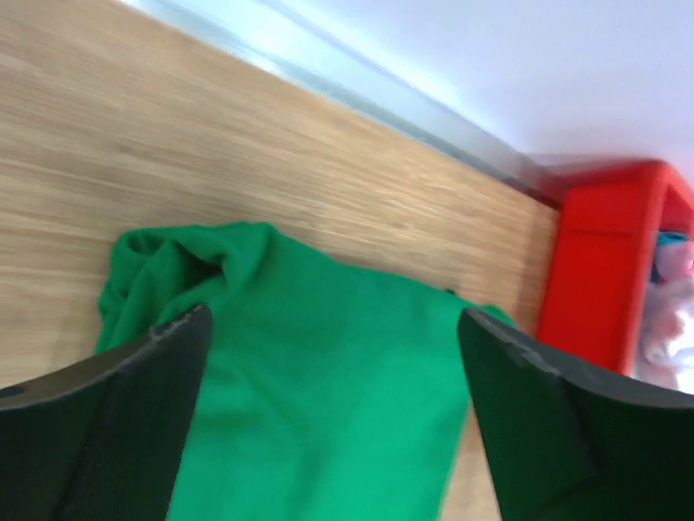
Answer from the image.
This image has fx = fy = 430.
Give me the depth of the point at x=575, y=331. 348 mm
Give me the depth of the point at x=588, y=190. 365 mm
Give me the depth of the point at x=454, y=288. 299 mm
